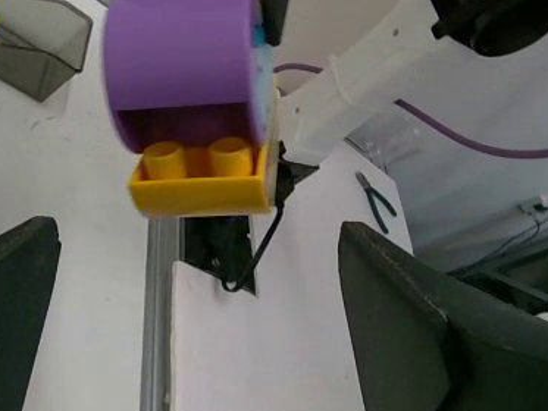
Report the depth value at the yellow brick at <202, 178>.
13.0 cm, roughly.
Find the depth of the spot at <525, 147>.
Maybe 127.0 cm.
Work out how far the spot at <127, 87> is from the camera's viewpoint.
Roughly 11.8 cm.
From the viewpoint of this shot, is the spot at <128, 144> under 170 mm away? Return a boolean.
True
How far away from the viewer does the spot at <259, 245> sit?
Roughly 67.8 cm.
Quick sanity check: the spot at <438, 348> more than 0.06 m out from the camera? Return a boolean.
True
